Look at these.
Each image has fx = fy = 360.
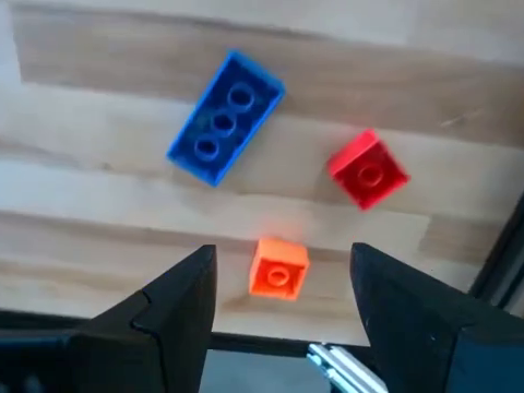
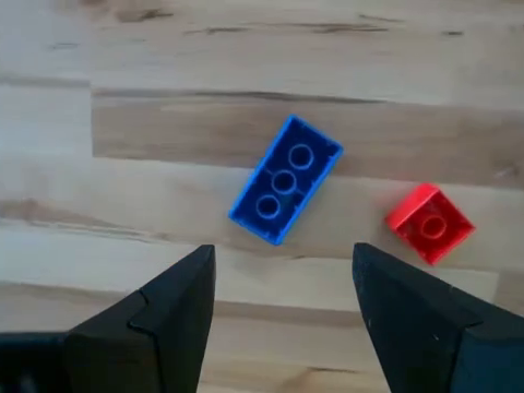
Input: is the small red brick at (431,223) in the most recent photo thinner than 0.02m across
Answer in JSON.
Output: {"result": false}
